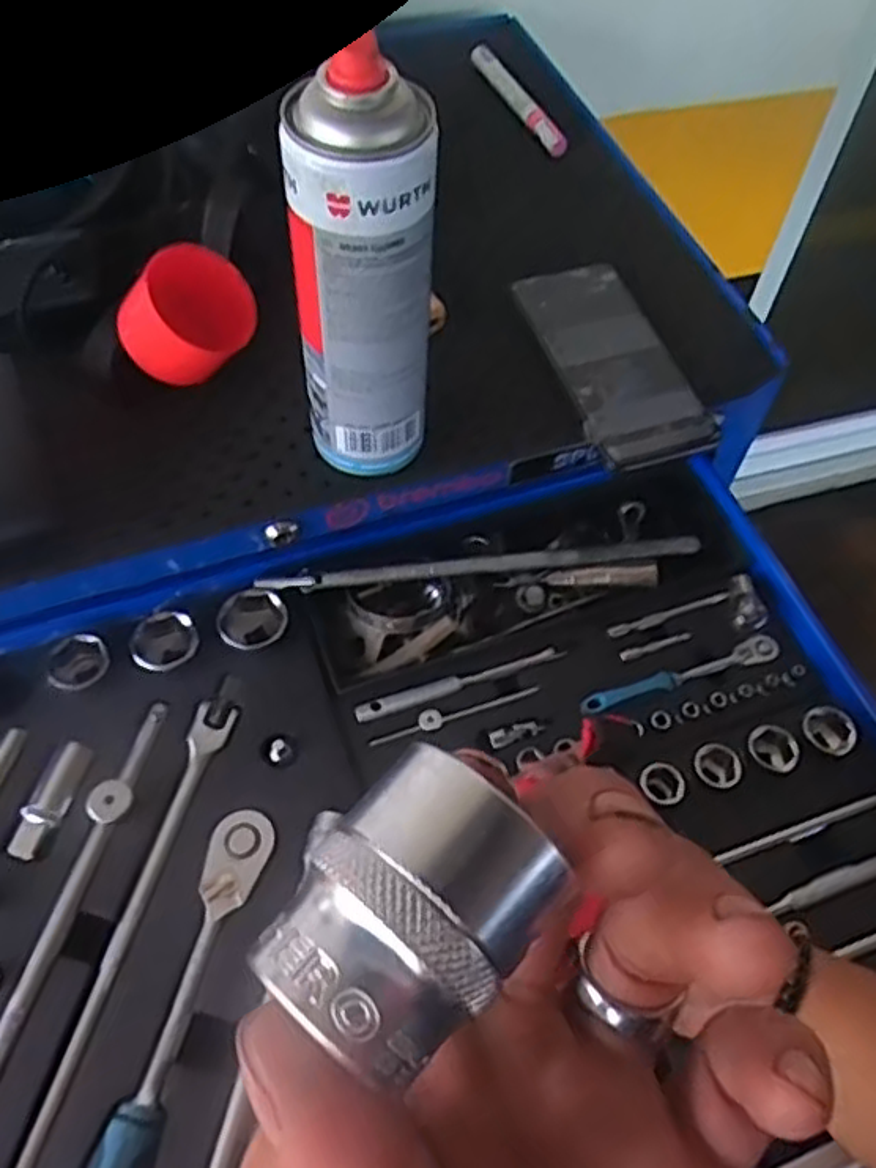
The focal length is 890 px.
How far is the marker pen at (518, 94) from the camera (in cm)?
71.5
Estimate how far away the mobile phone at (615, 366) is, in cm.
56.0
